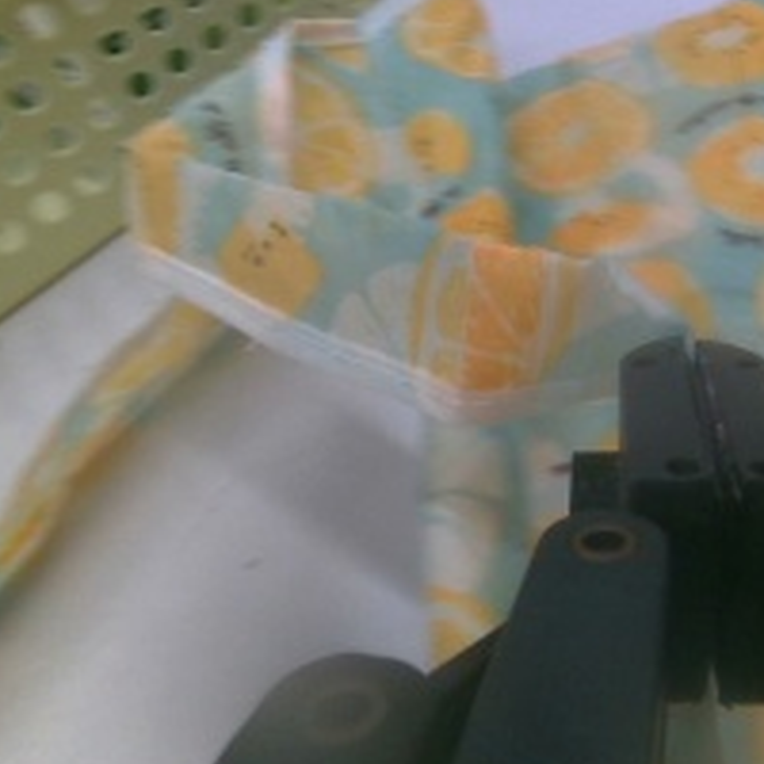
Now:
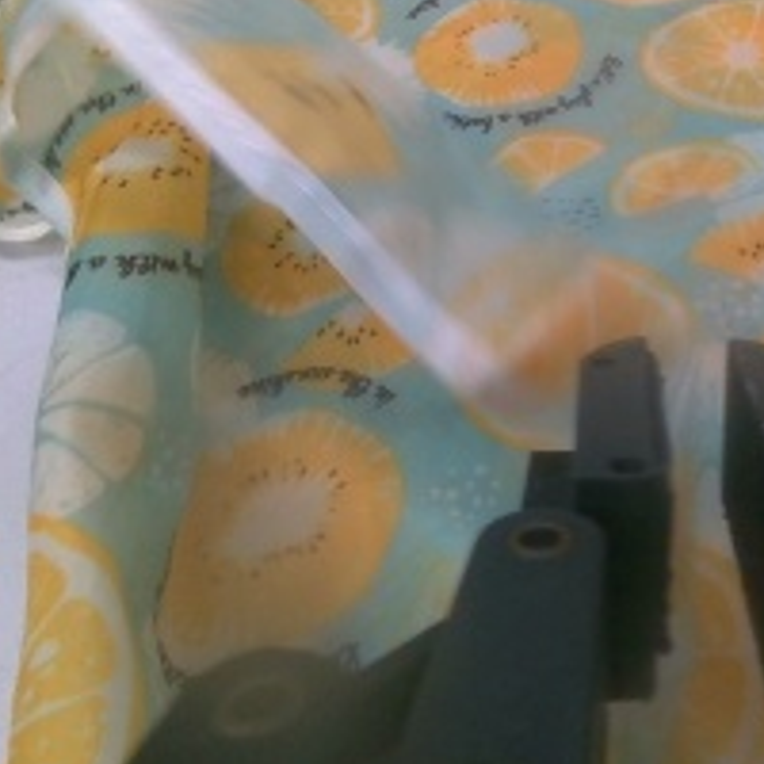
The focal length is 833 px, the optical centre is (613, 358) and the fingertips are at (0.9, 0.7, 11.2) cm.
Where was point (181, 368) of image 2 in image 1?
[517, 454]
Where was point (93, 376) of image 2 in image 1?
[462, 468]
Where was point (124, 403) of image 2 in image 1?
[495, 488]
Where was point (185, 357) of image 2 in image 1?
[518, 443]
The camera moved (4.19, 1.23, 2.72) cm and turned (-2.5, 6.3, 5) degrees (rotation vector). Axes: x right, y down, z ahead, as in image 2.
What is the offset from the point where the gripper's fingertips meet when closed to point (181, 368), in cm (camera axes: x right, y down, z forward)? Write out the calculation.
Same point in image 1: (517, 454)
Lens distortion: small
Corrected for the turn = (517, 454) rotated by (2.5, -6.3, -5) degrees = (431, 431)
Shift in x = 431 − 181 = 250 px
Pixels from centre = 431 − 613 = -182 px
Depth = (focal length × move right − pixels from centre × move ahead) / shift = (833 × 4.19 − (-182) × 2.72) / 250 = (3490.27 − (-495.04)) / 250 = 3985.31 / 250 = 15.9 cm
Right of the camera = (x − centre x) × depth / focal length = (181 − 613) × 15.9 / 833 = -8.2 cm
Down from the camera = (y − centre y) × depth / focal length = (368 − 358) × 15.9 / 833 = 0.2 cm
Offset = (right, down, depth) − fingertips = (-8.2, 0.2, 15.9) − (0.9, 0.7, 11.2) = (-9.1, -0.5, 4.7) cm
Would closing now pinch that exact spot? no
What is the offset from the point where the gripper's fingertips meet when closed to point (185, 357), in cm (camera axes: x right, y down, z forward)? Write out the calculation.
Same point in image 1: (518, 443)
Lens distortion: small
Corrected for the turn = (518, 443) rotated by (2.5, -6.3, -5) degrees = (431, 420)
Shift in x = 431 − 185 = 246 px
Pixels from centre = 431 − 613 = -182 px
Depth = (focal length × move right − pixels from centre × move ahead) / shift = (833 × 4.19 − (-182) × 2.72) / 246 = (3490.27 − (-495.04)) / 246 = 3985.31 / 246 = 16.2 cm
Right of the camera = (x − centre x) × depth / focal length = (185 − 613) × 16.2 / 833 = -8.3 cm
Down from the camera = (y − centre y) × depth / focal length = (357 − 358) × 16.2 / 833 = 0.0 cm
Offset = (right, down, depth) − fingertips = (-8.3, 0.0, 16.2) − (0.9, 0.7, 11.2) = (-9.2, -0.7, 5.0) cm
Would closing now pinch that exact spot? no
